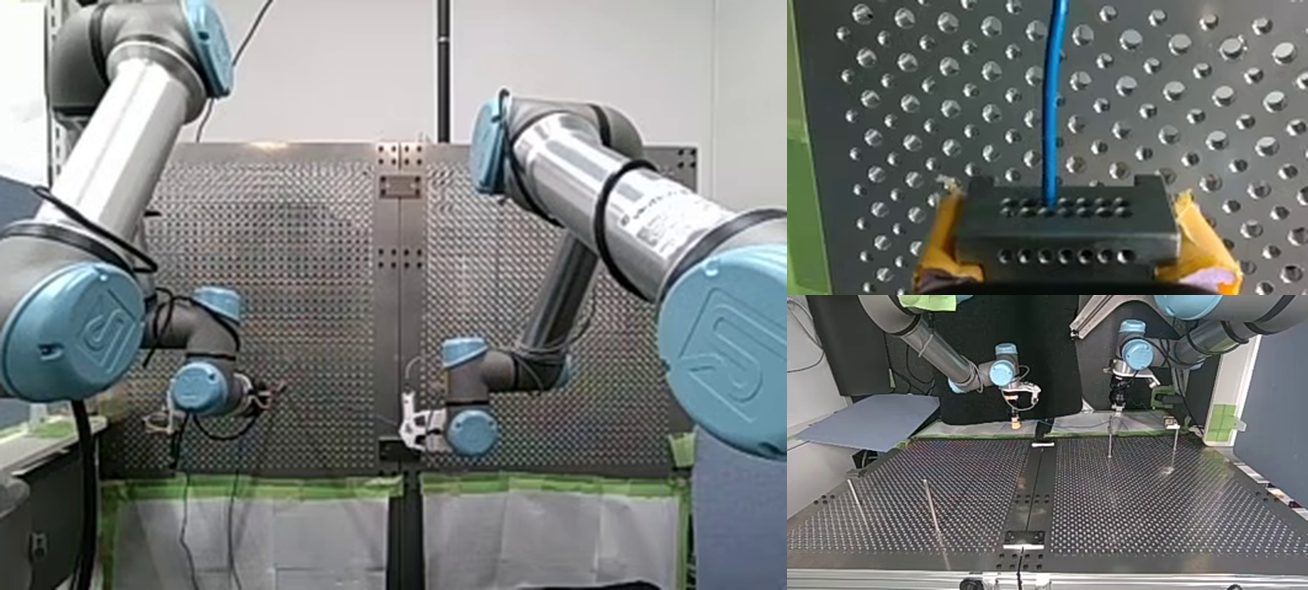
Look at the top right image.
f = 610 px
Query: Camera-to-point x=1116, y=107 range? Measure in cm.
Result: Around 26.4 centimetres.
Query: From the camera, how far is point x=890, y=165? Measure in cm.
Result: Around 30.3 centimetres.
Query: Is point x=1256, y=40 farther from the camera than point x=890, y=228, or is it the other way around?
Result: Point x=890, y=228 is the more distant one.
